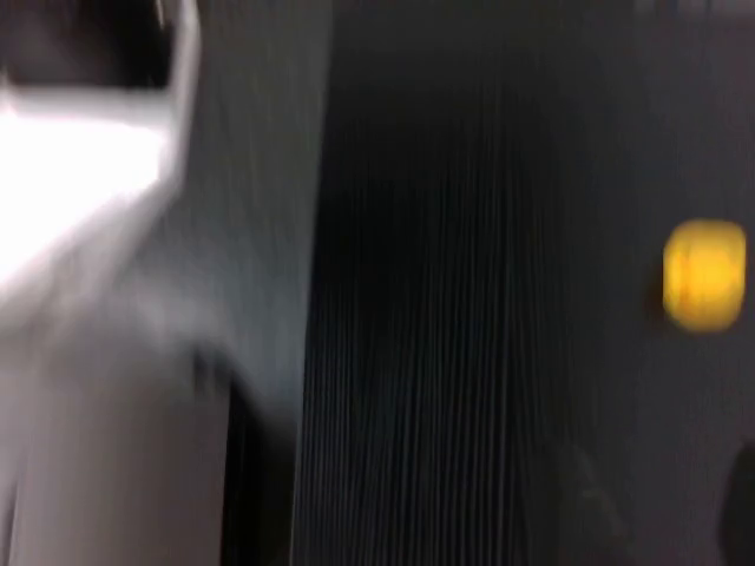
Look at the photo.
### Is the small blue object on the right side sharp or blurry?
It's blurry, but it's yellow, not blue.

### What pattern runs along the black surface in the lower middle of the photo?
Thin, roughly vertical lines

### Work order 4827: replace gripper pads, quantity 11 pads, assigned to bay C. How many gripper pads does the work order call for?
The work order calls for 11 gripper pads.

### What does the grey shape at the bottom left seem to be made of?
Possibly metal or plastic; it's too blurred to be sure

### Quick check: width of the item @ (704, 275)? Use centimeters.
5.2 centimeters

